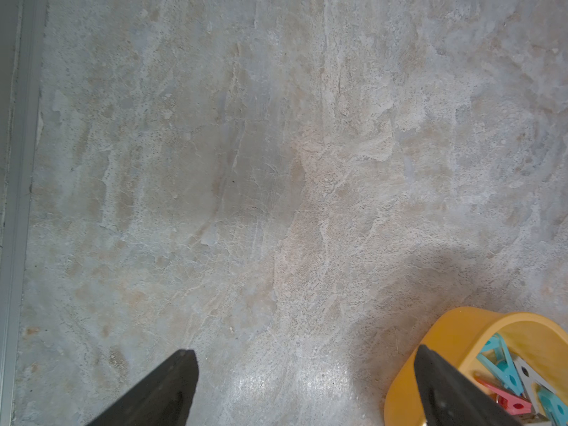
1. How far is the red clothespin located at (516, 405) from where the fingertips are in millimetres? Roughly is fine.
264 mm
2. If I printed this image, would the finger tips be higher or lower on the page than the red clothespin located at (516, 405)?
higher
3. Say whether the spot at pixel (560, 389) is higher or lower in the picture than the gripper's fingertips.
lower
